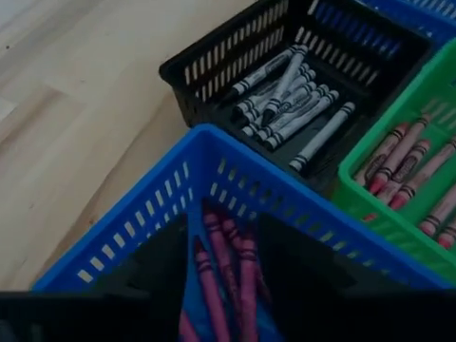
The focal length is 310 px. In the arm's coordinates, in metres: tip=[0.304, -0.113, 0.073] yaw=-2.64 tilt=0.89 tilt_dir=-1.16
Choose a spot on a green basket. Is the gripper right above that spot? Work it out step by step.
Green basket: at (452, 91)
Spot straight below the gripper: (202, 272)
Offset right in the image ~ 0.175 m
Offset up in the image ~ 0.121 m
Image right, in the arm's axes = (cos(yaw), sin(yaw)) = (cos(-2.64), sin(-2.64)) = (-0.877, -0.481)
Image up, in the arm's axes = (-sin(yaw), cos(yaw)) = (0.481, -0.877)
Move = offset right * image right + offset up * image up = 0.175 * (-0.877, -0.481) + 0.121 * (0.481, -0.877) = (-0.095, -0.190) m
Target = tip + move = (0.304, -0.113) + (-0.095, -0.190) = (0.209, -0.303) m
Distance to move = sqrt((-0.095)**2 + (-0.190)**2) = 0.212 m
Lined up (within 0.02 m)? 0.212 >= 0.02, so no
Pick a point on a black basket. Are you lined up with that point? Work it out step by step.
Black basket: at (368, 56)
Spot straight below the gripper: (202, 272)
Offset right in the image ~ 0.123 m
Offset up in the image ~ 0.156 m
Image right, in the arm's axes = (cos(yaw), sin(yaw)) = (cos(-2.64), sin(-2.64)) = (-0.877, -0.481)
Image up, in the arm's axes = (-sin(yaw), cos(yaw)) = (0.481, -0.877)
Move = offset right * image right + offset up * image up = 0.123 * (-0.877, -0.481) + 0.156 * (0.481, -0.877) = (-0.033, -0.196) m
Target = tip + move = (0.304, -0.113) + (-0.033, -0.196) = (0.271, -0.309) m
Distance to move = sqrt((-0.033)**2 + (-0.196)**2) = 0.199 m
Lined up (within 0.02 m)? 0.199 >= 0.02, so no
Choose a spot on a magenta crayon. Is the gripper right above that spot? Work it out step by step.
Magenta crayon: at (435, 218)
Spot straight below the gripper: (202, 272)
Offset right in the image ~ 0.146 m
Offset up in the image ~ 0.034 m
Image right, in the arm's axes = (cos(yaw), sin(yaw)) = (cos(-2.64), sin(-2.64)) = (-0.877, -0.481)
Image up, in the arm's axes = (-sin(yaw), cos(yaw)) = (0.481, -0.877)
Move = offset right * image right + offset up * image up = 0.146 * (-0.877, -0.481) + 0.034 * (0.481, -0.877) = (-0.112, -0.100) m
Target = tip + move = (0.304, -0.113) + (-0.112, -0.100) = (0.192, -0.213) m
Distance to move = sqrt((-0.112)**2 + (-0.100)**2) = 0.150 m
Lined up (within 0.02 m)? 0.150 >= 0.02, so no
